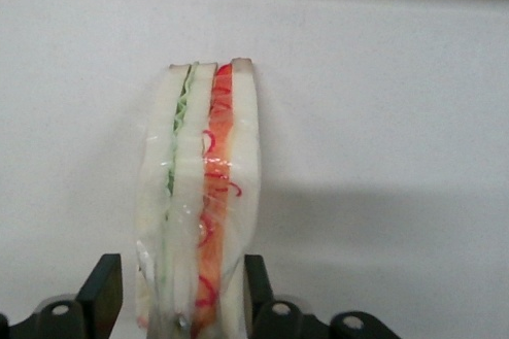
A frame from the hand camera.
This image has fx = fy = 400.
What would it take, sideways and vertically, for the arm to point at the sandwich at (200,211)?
Lining up the fingers on the sandwich at (200,211) means moving them 7 mm right and 29 mm up.
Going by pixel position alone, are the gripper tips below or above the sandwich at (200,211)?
The gripper tips appear below the sandwich at (200,211) in the picture.
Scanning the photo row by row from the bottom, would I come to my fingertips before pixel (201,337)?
No.
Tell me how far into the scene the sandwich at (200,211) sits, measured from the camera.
The range from the camera to the sandwich at (200,211) is 151 mm.
